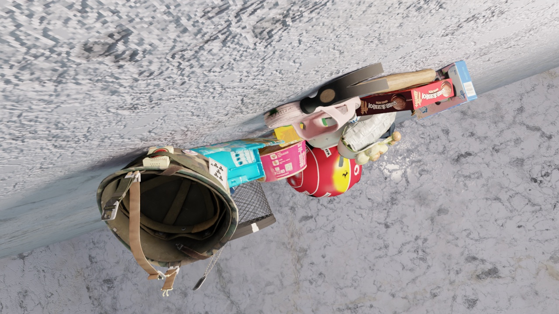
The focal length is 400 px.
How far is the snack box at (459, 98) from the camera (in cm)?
90.6
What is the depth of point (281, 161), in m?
0.991
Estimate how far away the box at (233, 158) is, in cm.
81.8
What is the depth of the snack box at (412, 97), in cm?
81.9
